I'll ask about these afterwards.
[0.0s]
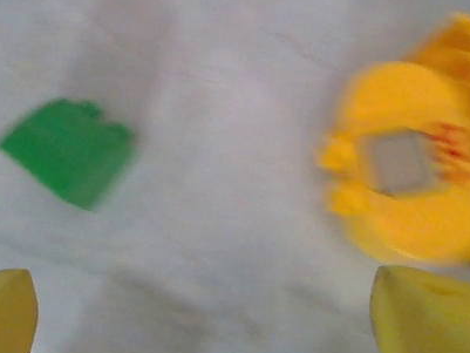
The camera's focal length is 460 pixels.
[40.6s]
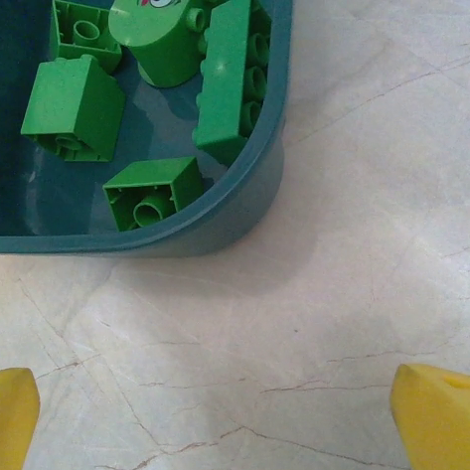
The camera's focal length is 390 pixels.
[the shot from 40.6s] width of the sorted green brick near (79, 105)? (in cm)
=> 4.3
